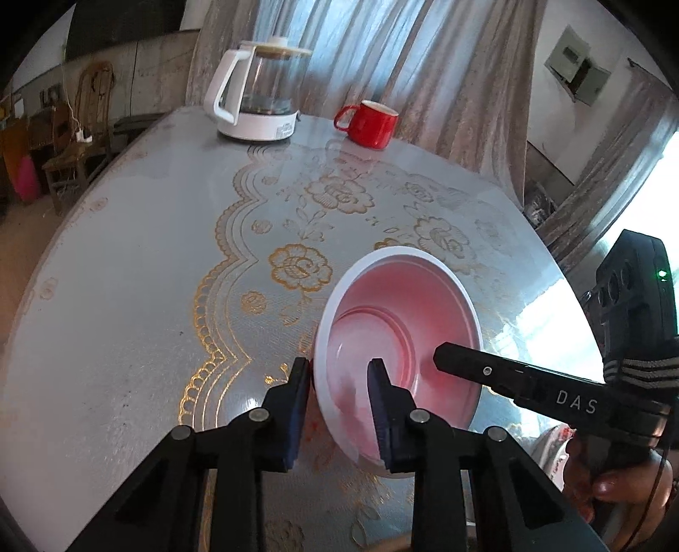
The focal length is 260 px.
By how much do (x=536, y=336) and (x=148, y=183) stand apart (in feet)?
1.792

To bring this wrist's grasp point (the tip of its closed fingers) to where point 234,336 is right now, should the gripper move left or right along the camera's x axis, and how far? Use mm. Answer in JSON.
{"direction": "left", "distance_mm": 72}

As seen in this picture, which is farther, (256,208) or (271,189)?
(271,189)

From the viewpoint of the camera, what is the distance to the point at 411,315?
15.8 cm

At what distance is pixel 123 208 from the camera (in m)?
0.196

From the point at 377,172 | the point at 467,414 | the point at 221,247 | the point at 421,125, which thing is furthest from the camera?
the point at 421,125

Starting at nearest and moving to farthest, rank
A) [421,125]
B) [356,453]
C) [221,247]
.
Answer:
[356,453] → [221,247] → [421,125]

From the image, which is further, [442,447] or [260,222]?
[260,222]

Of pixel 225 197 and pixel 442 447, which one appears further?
pixel 225 197

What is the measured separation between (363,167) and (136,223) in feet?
1.109

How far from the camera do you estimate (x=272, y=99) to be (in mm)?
295

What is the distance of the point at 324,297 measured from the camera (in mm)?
214

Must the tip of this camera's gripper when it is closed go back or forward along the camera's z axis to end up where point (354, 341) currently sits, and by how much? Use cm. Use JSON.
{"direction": "forward", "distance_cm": 2.2}

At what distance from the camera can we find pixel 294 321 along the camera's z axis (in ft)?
0.631

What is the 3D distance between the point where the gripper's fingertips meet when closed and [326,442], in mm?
61

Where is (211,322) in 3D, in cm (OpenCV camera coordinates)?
(-9.1, 1.8, 17.0)

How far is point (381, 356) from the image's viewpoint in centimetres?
15.8

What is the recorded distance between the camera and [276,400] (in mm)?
86

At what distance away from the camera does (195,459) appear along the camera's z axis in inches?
2.27

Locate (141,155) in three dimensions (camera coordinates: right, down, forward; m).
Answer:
(-0.284, -0.204, 0.253)

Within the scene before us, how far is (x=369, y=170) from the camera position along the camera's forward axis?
1.259 feet

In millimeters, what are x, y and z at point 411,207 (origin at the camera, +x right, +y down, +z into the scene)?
(106, -132, 354)

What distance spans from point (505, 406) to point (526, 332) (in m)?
0.134

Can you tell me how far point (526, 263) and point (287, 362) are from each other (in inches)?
18.71

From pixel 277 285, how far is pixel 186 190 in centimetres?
16.7

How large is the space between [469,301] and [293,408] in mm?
118

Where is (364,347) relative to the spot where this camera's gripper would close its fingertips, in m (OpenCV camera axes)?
(0.016, -0.004, 0.025)
